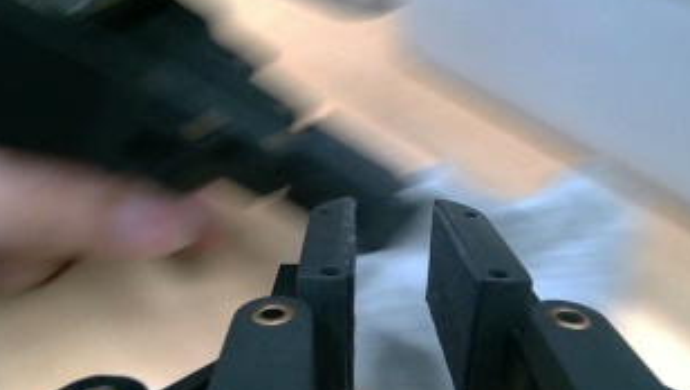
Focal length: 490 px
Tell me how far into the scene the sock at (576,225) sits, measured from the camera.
Seen from the camera, the sock at (576,225) lies at a depth of 16.3 centimetres.
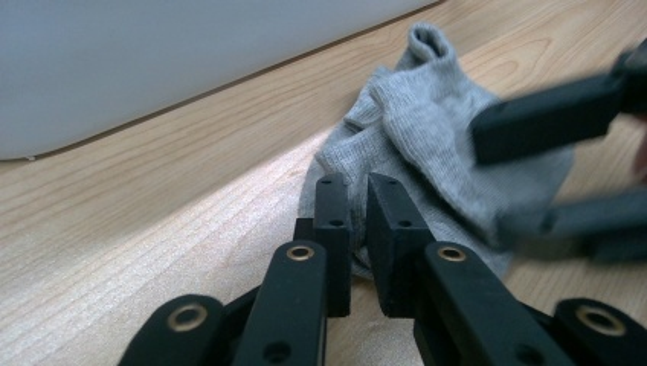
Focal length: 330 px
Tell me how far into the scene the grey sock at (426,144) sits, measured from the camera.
Seen from the camera, the grey sock at (426,144) lies at a depth of 9.8 centimetres.
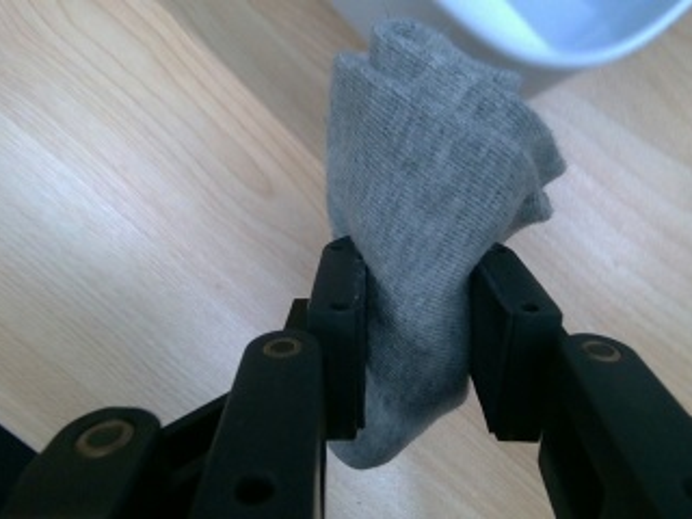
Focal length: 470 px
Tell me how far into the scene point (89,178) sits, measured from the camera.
Seen from the camera, point (89,178) lies at a depth of 17.9 centimetres.
